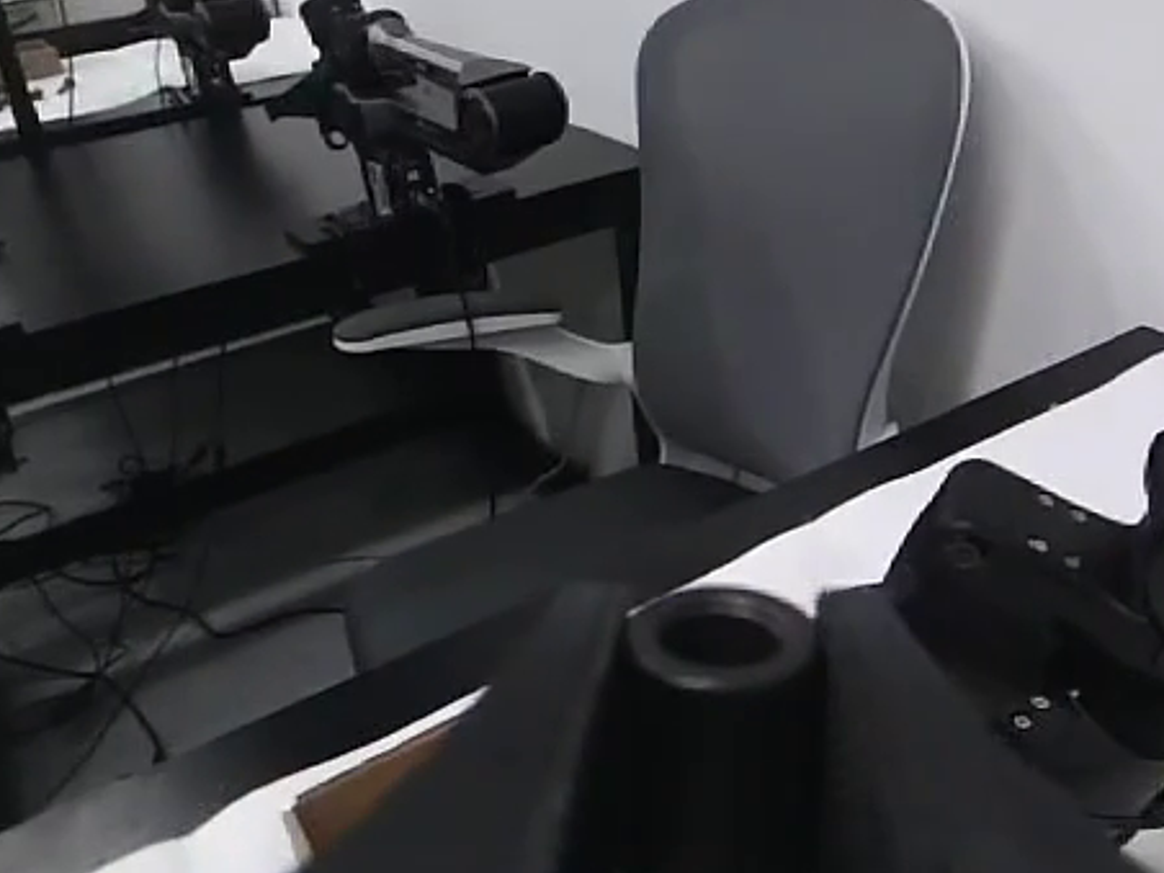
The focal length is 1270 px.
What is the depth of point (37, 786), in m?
1.683
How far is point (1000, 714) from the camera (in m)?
0.440
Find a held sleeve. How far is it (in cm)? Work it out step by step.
Location: (717, 807)
Endpoints: (631, 796), (817, 802)
Span in pixels = sqrt((817 - 631)^2 + (802 - 796)^2) = 186 px
Real span ≈ 1.5 cm
Depth = focal length * real span / span in pixels = 1270 * 1.5 / 186 = 10.2 cm
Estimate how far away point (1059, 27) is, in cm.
100.8
